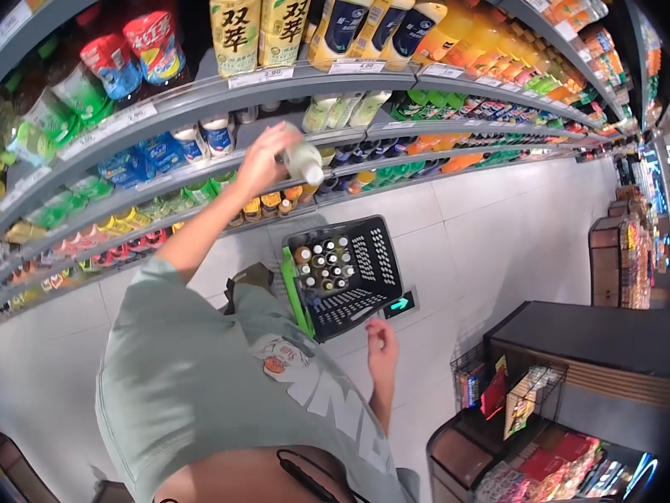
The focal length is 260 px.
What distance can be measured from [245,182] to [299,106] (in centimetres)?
35.1

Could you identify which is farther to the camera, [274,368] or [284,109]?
[284,109]

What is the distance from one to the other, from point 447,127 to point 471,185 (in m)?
1.285

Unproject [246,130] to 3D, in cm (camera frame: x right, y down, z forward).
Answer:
(-22.6, -31.2, 58.4)

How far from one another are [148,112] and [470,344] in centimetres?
231.9

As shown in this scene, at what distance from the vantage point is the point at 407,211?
1.658 metres

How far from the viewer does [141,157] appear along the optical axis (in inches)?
16.15

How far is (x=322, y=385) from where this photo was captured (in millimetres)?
310

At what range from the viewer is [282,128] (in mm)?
455

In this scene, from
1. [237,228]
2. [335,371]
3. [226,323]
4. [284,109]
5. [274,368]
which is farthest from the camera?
[237,228]

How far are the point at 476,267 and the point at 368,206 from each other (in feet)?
3.674

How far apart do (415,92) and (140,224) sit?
39.57 inches

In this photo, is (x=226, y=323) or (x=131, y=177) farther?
(x=131, y=177)

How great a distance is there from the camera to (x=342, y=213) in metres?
1.544

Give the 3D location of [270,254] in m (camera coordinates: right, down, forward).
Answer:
(-0.366, 0.016, 1.433)

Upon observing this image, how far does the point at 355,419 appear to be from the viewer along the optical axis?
0.286 meters

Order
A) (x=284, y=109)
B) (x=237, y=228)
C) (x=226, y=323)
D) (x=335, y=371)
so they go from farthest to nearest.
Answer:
(x=237, y=228)
(x=284, y=109)
(x=335, y=371)
(x=226, y=323)

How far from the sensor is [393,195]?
1.581 meters

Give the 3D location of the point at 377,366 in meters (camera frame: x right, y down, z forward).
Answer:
(0.083, 0.221, 0.456)

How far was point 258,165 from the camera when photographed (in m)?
0.408

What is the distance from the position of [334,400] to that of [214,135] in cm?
51.7

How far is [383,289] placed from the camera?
1211 millimetres

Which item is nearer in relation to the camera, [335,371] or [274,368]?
[274,368]
